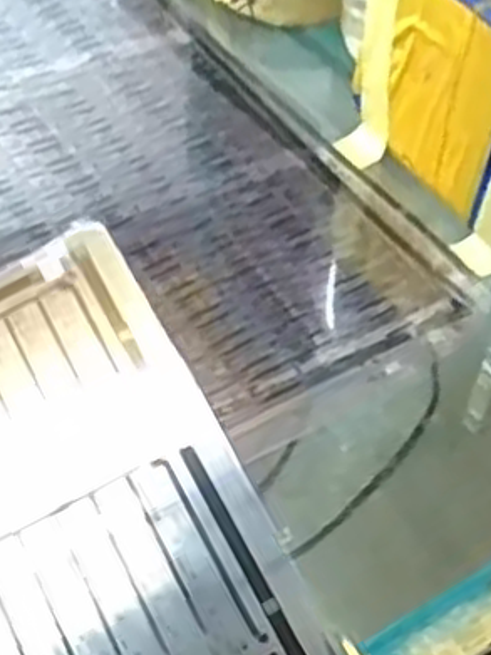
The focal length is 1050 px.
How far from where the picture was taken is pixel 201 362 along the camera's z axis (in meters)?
0.370

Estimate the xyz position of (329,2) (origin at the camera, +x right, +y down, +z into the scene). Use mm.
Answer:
(40, -153, 524)

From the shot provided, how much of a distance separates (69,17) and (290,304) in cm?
21.6

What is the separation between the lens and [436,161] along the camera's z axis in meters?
0.437

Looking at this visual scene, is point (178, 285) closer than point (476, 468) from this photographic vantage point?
Yes

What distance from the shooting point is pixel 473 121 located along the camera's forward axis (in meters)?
0.413

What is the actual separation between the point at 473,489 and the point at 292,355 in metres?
0.212

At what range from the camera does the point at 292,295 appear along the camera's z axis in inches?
15.80

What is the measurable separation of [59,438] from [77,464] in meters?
0.012

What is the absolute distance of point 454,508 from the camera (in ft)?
1.724

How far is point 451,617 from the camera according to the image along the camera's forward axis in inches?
12.23

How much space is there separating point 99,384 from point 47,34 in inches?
9.89

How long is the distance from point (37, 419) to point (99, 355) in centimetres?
2.8

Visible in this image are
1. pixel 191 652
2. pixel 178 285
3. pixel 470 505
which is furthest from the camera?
pixel 470 505

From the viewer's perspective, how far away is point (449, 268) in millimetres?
416

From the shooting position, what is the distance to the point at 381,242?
42.3cm

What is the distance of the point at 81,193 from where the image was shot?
0.434 meters

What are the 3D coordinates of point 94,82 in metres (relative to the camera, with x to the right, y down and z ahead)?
(-0.068, -0.109, 0.491)

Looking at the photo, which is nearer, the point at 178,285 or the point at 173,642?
the point at 173,642

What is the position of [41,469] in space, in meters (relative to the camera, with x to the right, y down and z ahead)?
(-0.062, 0.043, 0.313)

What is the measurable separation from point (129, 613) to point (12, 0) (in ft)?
1.158

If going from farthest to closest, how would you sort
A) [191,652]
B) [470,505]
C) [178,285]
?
[470,505] > [178,285] > [191,652]
